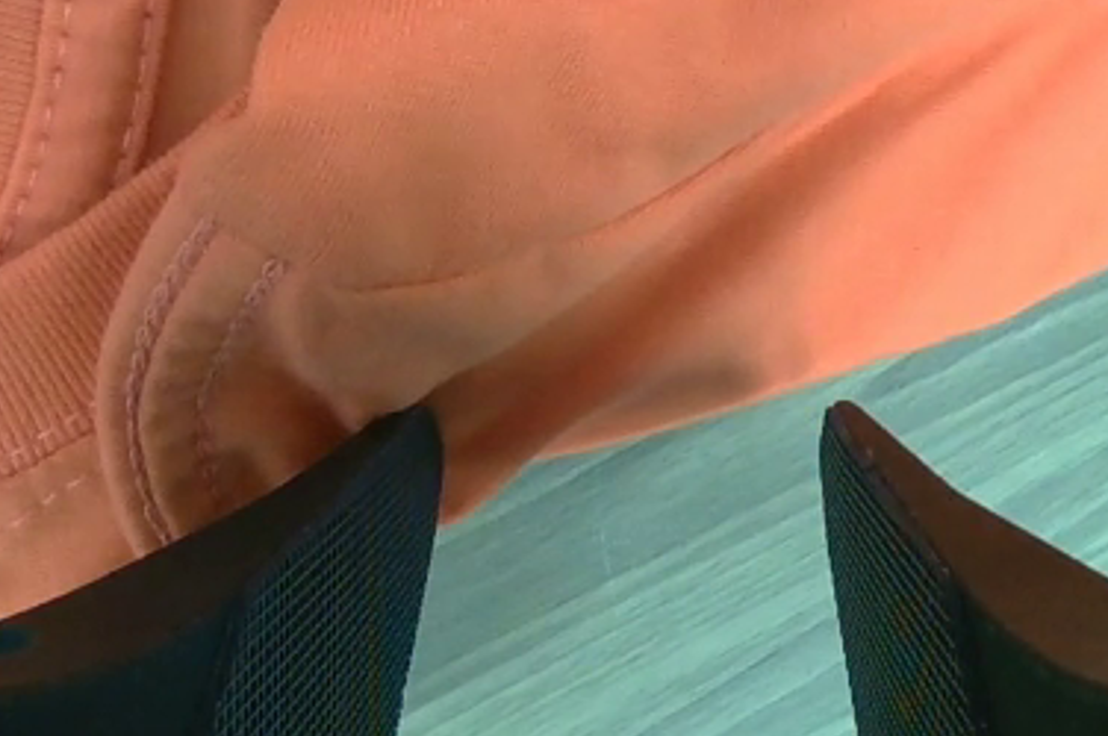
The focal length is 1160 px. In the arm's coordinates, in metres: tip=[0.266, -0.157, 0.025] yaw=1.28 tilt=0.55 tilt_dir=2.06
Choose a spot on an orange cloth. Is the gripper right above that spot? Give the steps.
Orange cloth: pixel (581, 1)
Spot straight below the gripper: (605, 400)
Error right in the image ≈ -0.003 m
Error up in the image ≈ 0.055 m
Image right, in the arm's axes = (cos(yaw), sin(yaw)) = (cos(1.28), sin(1.28)) = (0.287, 0.958)
Image up, in the arm's axes = (-sin(yaw), cos(yaw)) = (-0.958, 0.287)
Move = error right * image right + error up * image up = -0.003 * (0.287, 0.958) + 0.055 * (-0.958, 0.287) = (-0.054, 0.013) m
Goal = tip + move = (0.266, -0.157) + (-0.054, 0.013) = (0.212, -0.144) m
Length of the move = sqrt((-0.054)^2 + 0.013^2) = 0.056 m
Lined up (within 0.02 m)? 0.056 >= 0.02, so no
